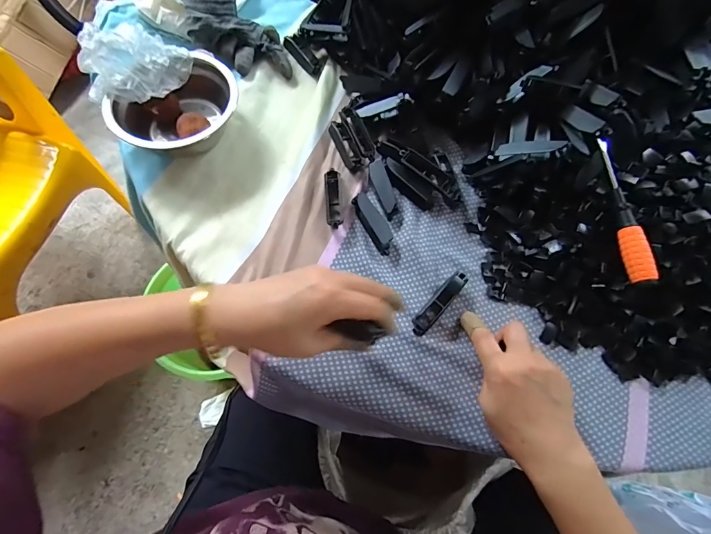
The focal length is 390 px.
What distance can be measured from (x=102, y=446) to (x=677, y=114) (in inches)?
53.54

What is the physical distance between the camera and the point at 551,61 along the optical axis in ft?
1.390

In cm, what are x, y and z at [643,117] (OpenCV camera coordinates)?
(29.8, -15.5, 40.2)

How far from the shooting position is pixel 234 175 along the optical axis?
44.0cm

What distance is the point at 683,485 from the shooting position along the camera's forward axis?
1.109 metres

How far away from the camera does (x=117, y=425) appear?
105.9 centimetres

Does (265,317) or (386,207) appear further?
(386,207)

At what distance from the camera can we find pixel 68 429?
1069 millimetres

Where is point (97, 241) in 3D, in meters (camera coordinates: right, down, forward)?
(-0.867, -0.085, 1.310)

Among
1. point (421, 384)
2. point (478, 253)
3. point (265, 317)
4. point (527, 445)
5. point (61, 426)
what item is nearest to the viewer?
point (265, 317)

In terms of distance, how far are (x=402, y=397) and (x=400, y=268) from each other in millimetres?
126

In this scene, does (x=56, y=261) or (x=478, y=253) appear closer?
(x=478, y=253)

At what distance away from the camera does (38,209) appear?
888 mm

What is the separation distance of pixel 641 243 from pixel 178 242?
0.443 metres

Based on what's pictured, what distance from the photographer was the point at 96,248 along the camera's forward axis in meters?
1.301

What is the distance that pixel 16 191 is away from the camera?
977 mm

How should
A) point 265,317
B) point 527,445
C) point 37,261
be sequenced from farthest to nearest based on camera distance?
1. point 37,261
2. point 527,445
3. point 265,317

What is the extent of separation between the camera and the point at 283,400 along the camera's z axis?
16.27 inches

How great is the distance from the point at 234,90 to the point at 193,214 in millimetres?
145

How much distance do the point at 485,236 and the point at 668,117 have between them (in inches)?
9.01

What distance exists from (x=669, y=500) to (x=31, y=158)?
169.9 cm

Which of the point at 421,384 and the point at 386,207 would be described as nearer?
the point at 421,384

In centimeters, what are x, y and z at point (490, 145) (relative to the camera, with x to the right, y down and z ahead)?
(15.2, -13.7, 44.0)
